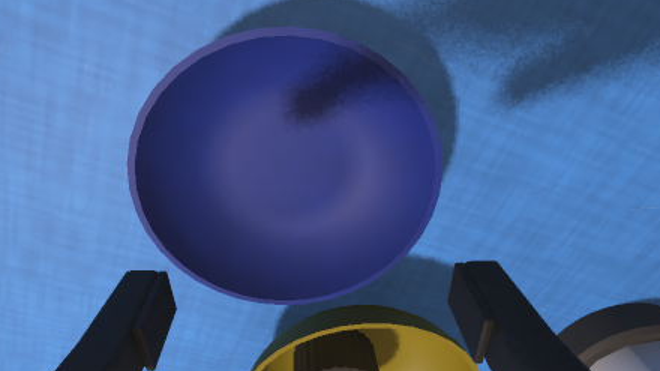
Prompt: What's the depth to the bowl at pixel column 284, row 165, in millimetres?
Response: 180 millimetres

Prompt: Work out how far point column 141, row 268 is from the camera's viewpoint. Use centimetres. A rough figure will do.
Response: 21 centimetres

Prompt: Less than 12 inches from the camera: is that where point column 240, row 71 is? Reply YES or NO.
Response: YES

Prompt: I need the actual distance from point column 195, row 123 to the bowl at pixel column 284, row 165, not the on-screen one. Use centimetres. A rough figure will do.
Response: 5 centimetres

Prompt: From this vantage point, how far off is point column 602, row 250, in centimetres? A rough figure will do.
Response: 23 centimetres

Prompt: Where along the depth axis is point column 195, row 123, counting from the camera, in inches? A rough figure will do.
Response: 6 inches

